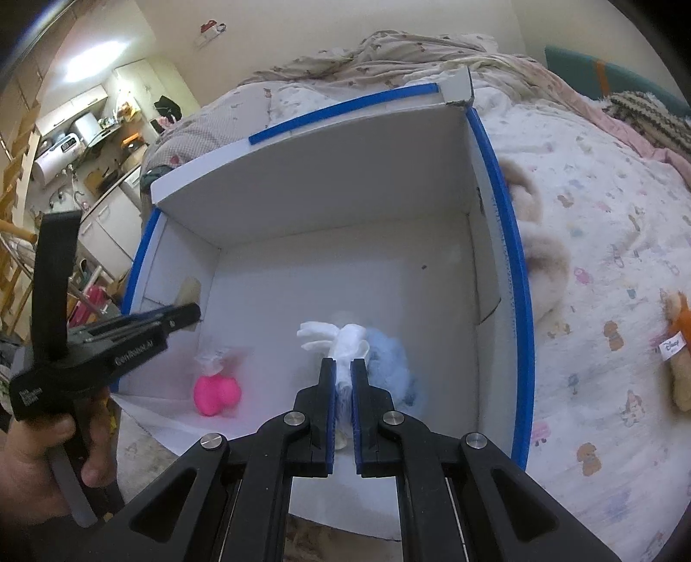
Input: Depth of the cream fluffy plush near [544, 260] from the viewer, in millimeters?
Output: 169 millimeters
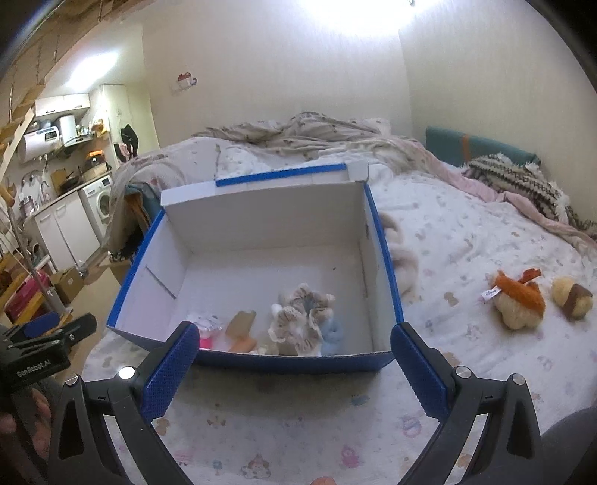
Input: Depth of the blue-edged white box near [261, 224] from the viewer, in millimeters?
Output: 371 millimeters
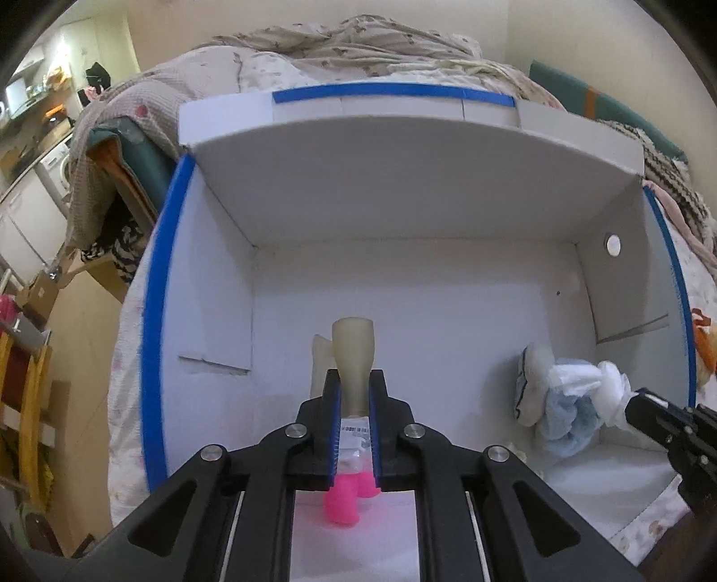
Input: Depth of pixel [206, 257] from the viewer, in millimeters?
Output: 145 millimeters
